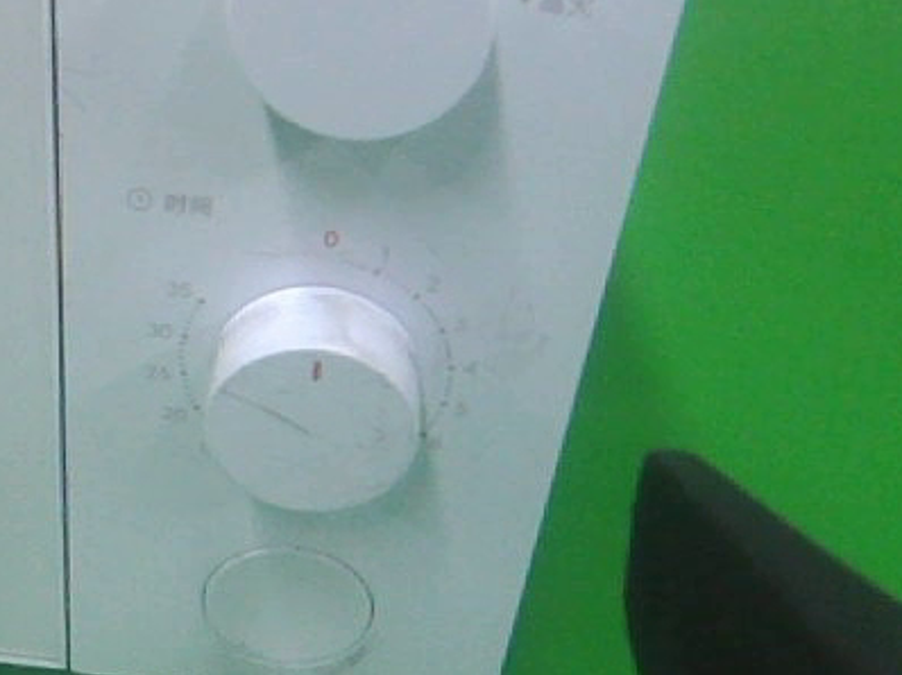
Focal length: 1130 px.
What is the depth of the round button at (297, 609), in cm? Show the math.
Real size: about 3.5 cm
Edges: (205, 609), (372, 609)
Size in pixels = 372 - 205 = 167 px
Depth = focal length * real size / size in pixels = 1130 * 3.5 / 167 = 23.7 cm
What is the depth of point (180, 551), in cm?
23.1
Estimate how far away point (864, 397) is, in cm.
38.9
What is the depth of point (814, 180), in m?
0.524
